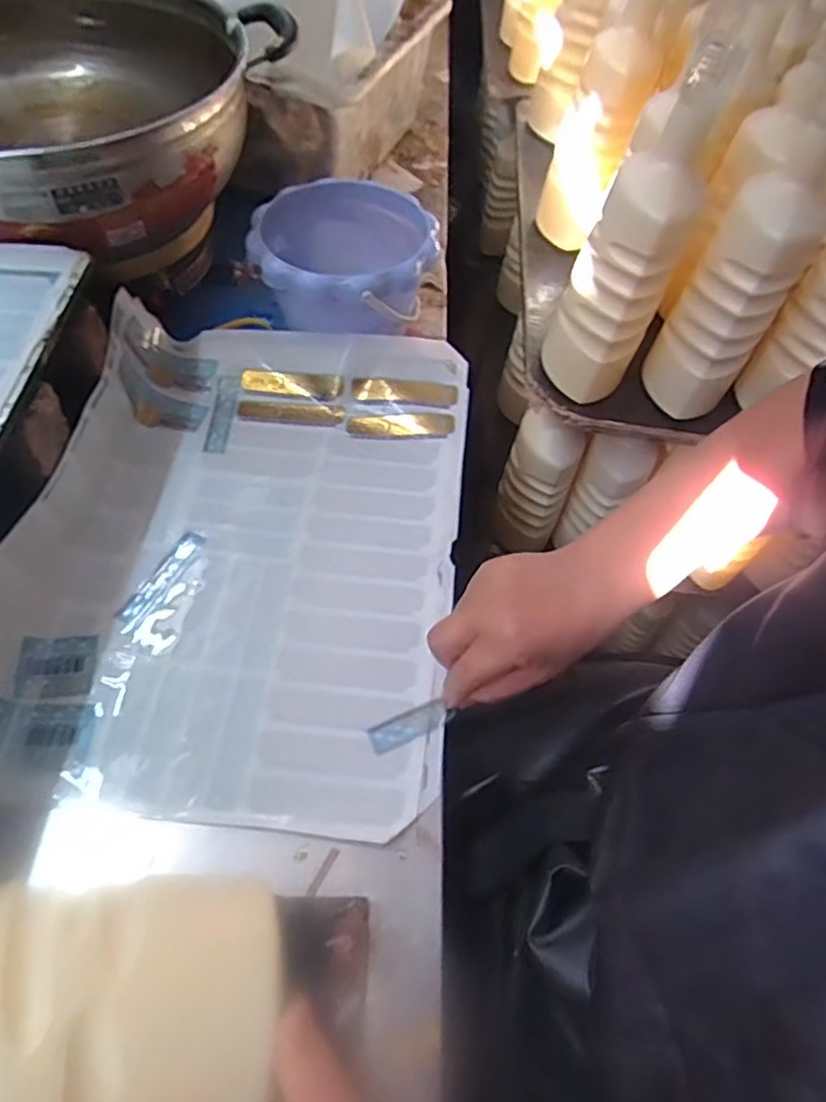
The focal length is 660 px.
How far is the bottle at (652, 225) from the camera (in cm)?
49.8
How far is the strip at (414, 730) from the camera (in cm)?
43.3
